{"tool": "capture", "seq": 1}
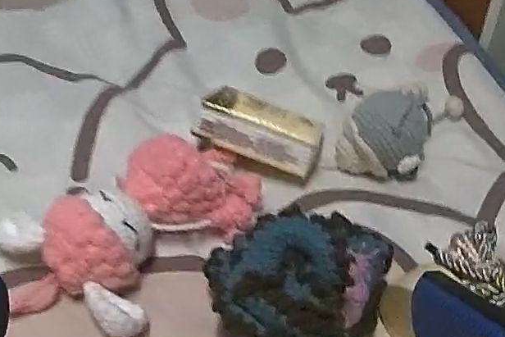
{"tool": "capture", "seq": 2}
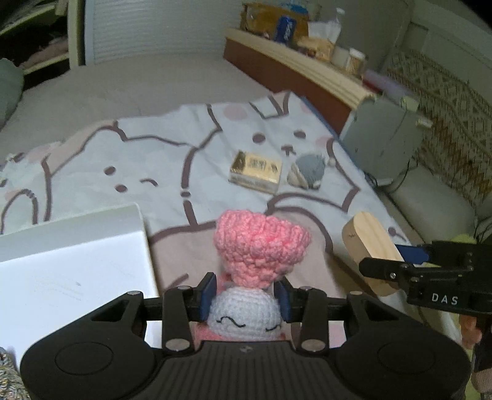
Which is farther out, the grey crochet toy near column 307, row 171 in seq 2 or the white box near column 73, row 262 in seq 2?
The grey crochet toy is further.
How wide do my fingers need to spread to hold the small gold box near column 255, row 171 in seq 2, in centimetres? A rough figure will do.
7 centimeters, roughly.
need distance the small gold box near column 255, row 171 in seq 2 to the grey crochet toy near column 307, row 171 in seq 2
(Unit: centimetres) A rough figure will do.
Around 8 centimeters.
